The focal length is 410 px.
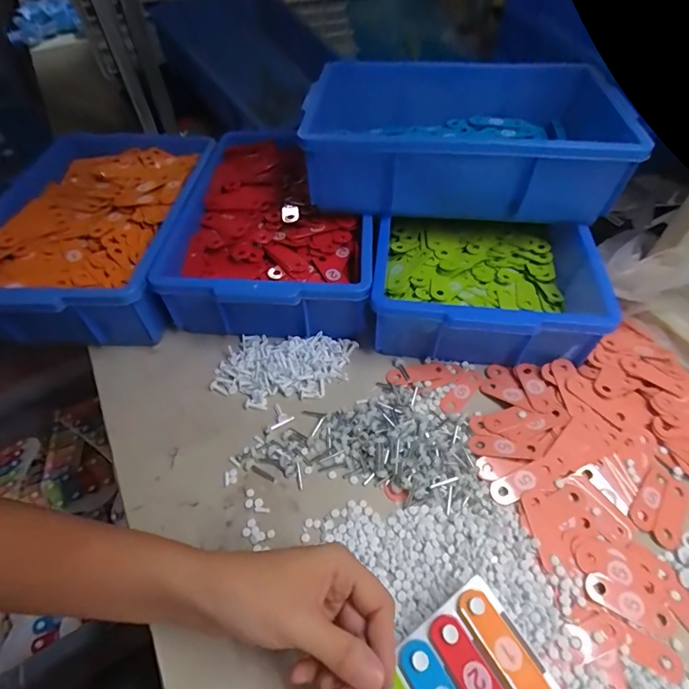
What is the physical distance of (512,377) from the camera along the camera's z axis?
0.46 metres

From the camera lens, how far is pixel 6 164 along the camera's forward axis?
693mm

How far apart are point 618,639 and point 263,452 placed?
330 millimetres

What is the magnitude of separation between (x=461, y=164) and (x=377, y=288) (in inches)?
6.62

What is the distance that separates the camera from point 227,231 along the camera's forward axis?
0.52 metres

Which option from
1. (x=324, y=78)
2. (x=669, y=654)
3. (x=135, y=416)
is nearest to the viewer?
(x=669, y=654)

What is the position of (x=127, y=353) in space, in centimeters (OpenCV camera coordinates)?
(-26.3, 1.1, 49.3)

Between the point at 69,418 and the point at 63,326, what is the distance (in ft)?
1.88

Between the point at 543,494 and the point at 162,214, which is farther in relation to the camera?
the point at 162,214

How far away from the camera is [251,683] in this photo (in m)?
0.30

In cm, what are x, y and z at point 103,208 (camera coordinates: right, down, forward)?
(-31.9, -18.0, 53.8)

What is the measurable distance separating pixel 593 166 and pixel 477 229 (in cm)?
14.7

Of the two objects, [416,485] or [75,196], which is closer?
[416,485]

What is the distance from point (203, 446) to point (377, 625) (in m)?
0.24

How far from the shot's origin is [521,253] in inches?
20.95

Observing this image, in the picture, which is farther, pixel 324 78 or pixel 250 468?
pixel 324 78

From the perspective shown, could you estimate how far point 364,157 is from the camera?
443mm

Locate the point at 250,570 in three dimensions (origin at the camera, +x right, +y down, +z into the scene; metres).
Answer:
(-0.061, 0.147, 0.265)

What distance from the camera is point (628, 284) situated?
44.4 cm

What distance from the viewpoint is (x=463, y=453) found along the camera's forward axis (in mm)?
400

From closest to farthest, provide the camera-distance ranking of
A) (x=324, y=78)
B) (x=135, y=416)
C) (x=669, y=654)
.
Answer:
1. (x=669, y=654)
2. (x=135, y=416)
3. (x=324, y=78)

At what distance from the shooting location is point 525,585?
33.1cm

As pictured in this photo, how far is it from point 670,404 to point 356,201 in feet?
1.32
